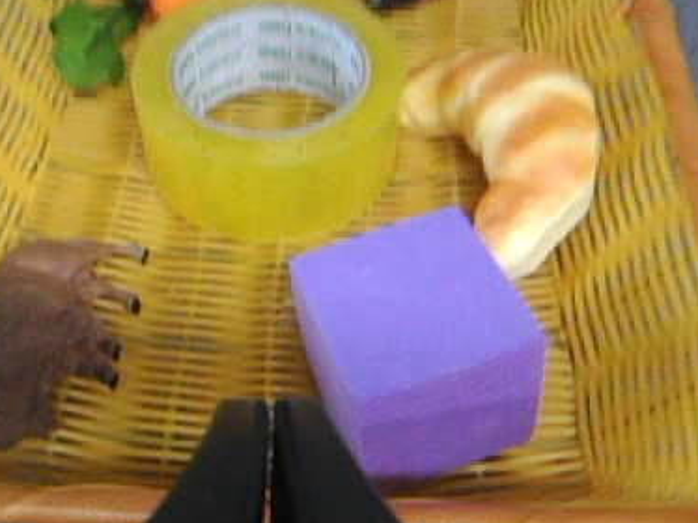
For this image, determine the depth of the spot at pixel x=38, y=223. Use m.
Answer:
0.363 m
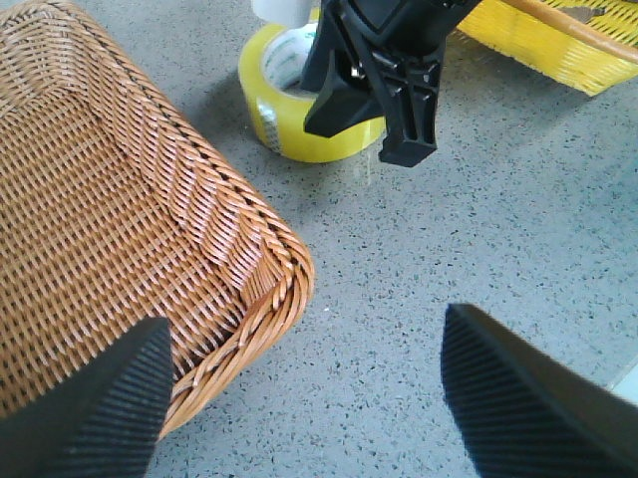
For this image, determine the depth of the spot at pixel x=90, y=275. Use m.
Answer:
0.307 m
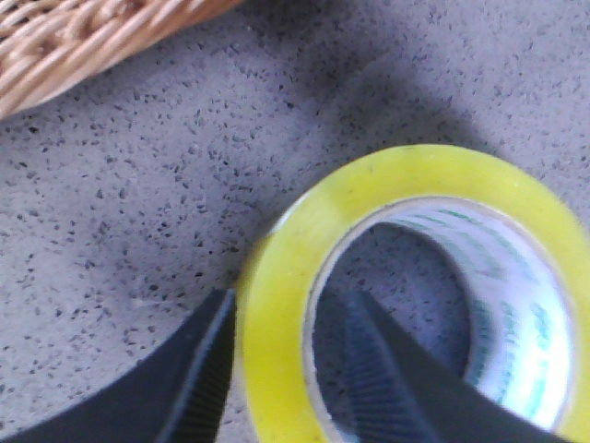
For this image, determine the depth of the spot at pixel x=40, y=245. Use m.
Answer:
0.154 m
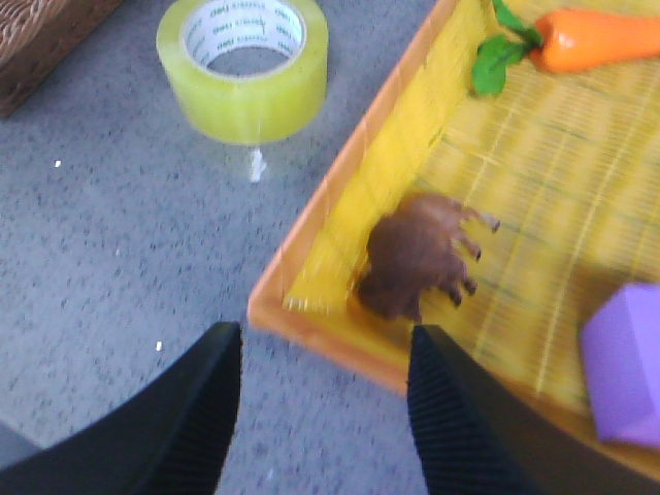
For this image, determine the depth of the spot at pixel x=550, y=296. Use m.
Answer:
0.289 m
